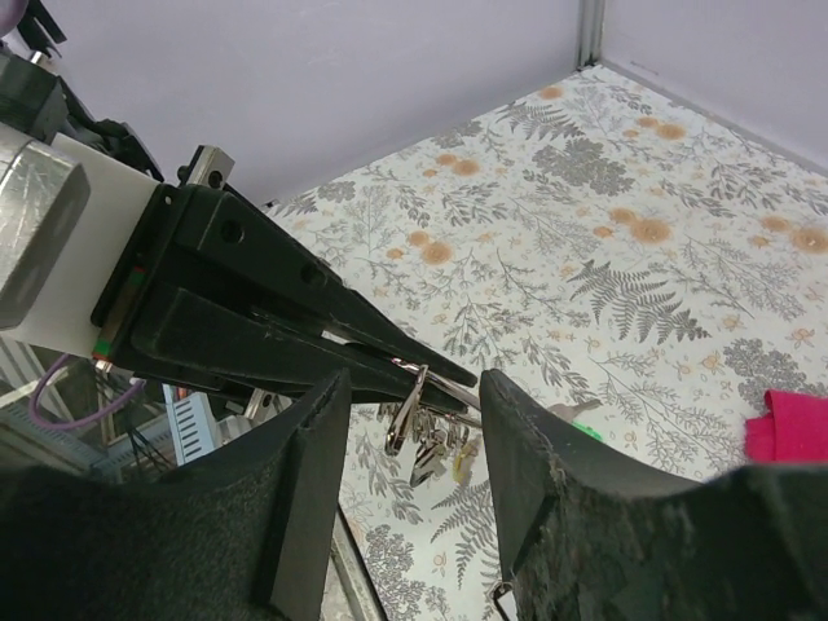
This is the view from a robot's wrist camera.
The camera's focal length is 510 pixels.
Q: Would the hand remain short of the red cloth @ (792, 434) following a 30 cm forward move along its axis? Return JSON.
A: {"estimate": false}
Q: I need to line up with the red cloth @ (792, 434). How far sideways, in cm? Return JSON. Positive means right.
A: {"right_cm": 31.1}
